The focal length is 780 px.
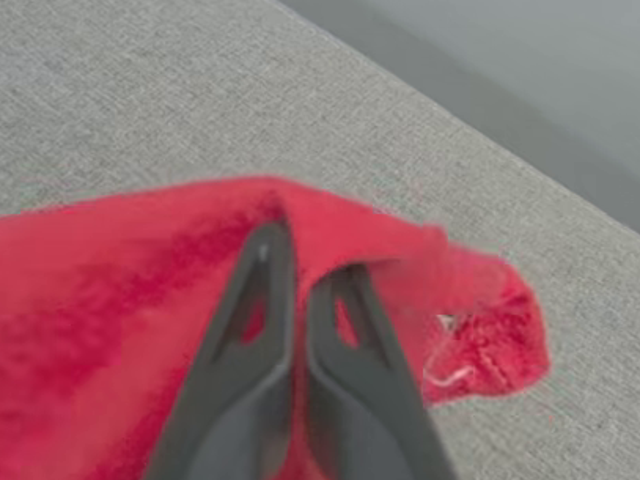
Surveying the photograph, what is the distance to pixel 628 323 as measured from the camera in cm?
29.0

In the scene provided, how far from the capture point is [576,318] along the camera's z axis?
28.5 cm

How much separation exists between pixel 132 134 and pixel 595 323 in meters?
0.181

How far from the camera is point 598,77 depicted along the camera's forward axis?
0.465 meters

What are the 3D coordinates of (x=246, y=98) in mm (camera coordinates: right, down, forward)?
(-29, -56, 303)

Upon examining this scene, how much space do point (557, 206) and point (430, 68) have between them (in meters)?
0.266

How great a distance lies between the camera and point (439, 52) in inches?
21.24

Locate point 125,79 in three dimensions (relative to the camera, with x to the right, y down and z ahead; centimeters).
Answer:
(-7.6, -6.3, 29.4)

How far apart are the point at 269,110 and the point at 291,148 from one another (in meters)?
0.020

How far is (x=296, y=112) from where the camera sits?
0.307m

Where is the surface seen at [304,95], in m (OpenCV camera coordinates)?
(-0.007, -0.059, 0.312)

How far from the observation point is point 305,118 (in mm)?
306

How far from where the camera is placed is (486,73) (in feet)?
1.712

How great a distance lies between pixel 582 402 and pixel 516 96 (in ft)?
0.965

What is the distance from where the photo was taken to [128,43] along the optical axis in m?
0.304

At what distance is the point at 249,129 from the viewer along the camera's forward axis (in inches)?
11.63
